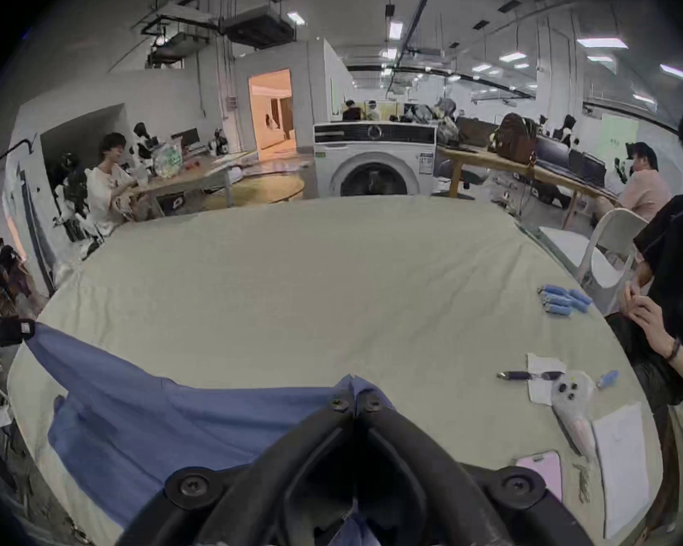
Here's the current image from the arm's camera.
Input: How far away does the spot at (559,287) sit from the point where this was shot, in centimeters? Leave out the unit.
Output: 36
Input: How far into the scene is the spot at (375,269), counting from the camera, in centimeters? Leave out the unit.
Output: 48
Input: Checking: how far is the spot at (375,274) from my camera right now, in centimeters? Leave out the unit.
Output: 46
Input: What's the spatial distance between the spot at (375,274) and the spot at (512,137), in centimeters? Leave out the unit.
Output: 112
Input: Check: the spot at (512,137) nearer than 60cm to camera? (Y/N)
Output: N
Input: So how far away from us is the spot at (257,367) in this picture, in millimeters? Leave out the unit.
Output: 309
